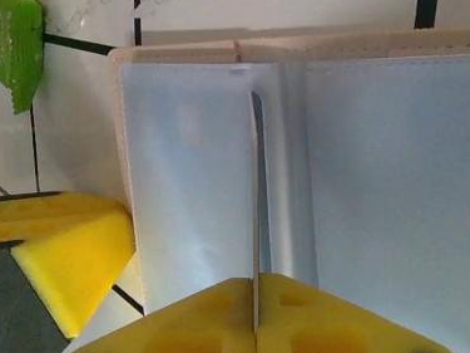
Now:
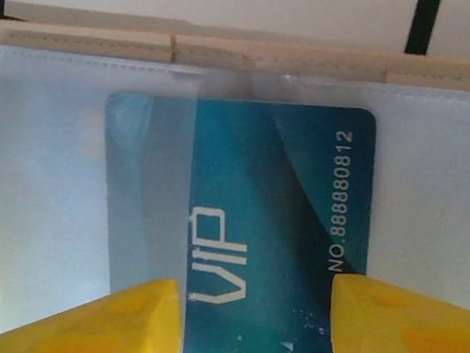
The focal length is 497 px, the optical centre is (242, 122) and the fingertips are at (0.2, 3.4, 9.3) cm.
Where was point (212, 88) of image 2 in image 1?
[265, 79]
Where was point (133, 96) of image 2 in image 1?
[213, 91]
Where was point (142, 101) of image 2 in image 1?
[218, 94]
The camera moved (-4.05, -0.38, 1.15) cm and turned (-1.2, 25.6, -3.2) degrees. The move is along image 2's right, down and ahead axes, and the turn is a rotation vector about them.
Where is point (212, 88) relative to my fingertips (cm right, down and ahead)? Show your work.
Match in image 1: (265, 79)
Lens distortion: small
Corrected for the turn = (265, 79) rotated by (1.2, -25.6, 3.2) degrees = (34, 59)
Parallax in x = 34 - 212 = -178 px
Pixels from centre = 34 - 242 = -208 px
Depth = (focal length * move right - pixels from centre * move ahead) / parallax = (497 * (-4.05) - (-208) * 1.15) / (-178) = (-2012.85 - (-239.2)) / (-178) = -1773.65 / (-178) = 10.0 cm
Right of the camera = (x - centre x) * depth / focal length = (212 - 242) * 10.0 / 497 = -0.6 cm
Down from the camera = (y - centre y) * depth / focal length = (88 - 122) * 10.0 / 497 = -0.7 cm
From the fingertips = (right, down, depth) - fingertips = (-0.6, -0.7, 10.0) - (0.2, 3.4, 9.3) = (-0.8, -4.1, 0.7) cm
Between the fingers? no
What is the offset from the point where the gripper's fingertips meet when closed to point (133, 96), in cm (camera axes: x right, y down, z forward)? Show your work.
Match in image 1: (213, 91)
Lens distortion: small
Corrected for the turn = (213, 91) rotated by (1.2, -25.6, 3.2) degrees = (-30, 67)
Parallax in x = -30 - 133 = -163 px
Pixels from centre = -30 - 242 = -272 px
Depth = (focal length * move right - pixels from centre * move ahead) / parallax = (497 * (-4.05) - (-272) * 1.15) / (-163) = (-2012.85 - (-312.8)) / (-163) = -1700.05 / (-163) = 10.4 cm
Right of the camera = (x - centre x) * depth / focal length = (133 - 242) * 10.4 / 497 = -2.3 cm
Down from the camera = (y - centre y) * depth / focal length = (96 - 122) * 10.4 / 497 = -0.5 cm
From the fingertips = (right, down, depth) - fingertips = (-2.3, -0.5, 10.4) - (0.2, 3.4, 9.3) = (-2.5, -3.9, 1.1) cm
Between the fingers? no
